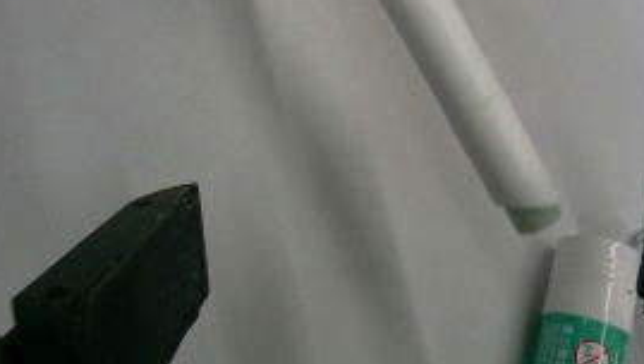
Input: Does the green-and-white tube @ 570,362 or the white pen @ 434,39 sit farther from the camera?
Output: The green-and-white tube
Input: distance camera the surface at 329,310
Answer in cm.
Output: 14.0 cm
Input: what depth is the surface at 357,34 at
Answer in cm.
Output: 16.0 cm
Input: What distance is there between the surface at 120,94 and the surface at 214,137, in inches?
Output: 1.0 in
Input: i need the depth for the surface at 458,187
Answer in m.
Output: 0.162 m
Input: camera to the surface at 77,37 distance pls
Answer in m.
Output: 0.132 m
